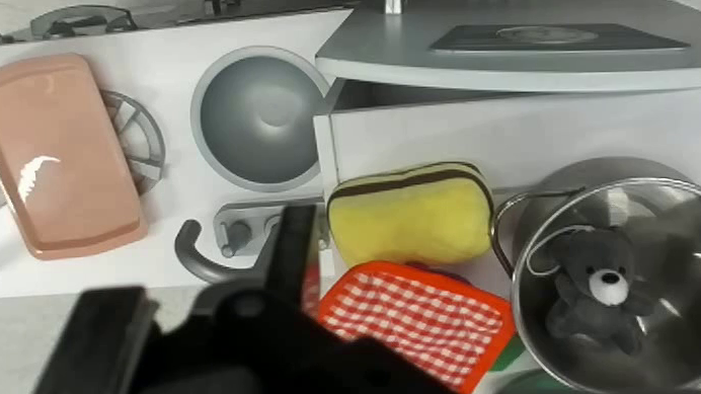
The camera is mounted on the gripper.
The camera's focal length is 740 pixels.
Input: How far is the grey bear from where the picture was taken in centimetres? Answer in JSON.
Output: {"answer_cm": 37.8}
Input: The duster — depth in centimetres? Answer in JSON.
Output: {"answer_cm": null}
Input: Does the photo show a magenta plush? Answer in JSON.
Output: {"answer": false}
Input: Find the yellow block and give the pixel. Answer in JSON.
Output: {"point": [411, 218]}
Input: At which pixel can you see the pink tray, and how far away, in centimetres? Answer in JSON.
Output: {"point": [72, 162], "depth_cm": 84.5}
